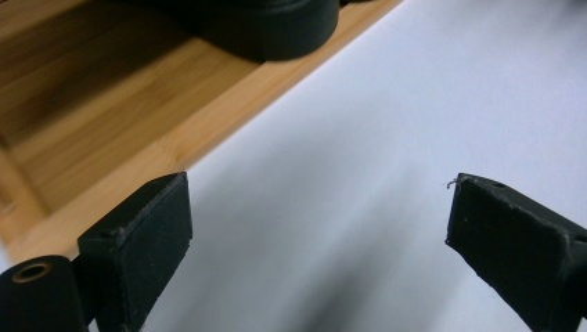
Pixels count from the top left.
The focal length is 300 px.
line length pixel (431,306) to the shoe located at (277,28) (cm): 15.8
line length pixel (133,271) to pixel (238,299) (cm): 7.9
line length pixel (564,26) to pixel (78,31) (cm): 34.6
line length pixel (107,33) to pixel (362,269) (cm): 22.3
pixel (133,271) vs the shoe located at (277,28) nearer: pixel (133,271)
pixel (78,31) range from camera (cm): 20.8
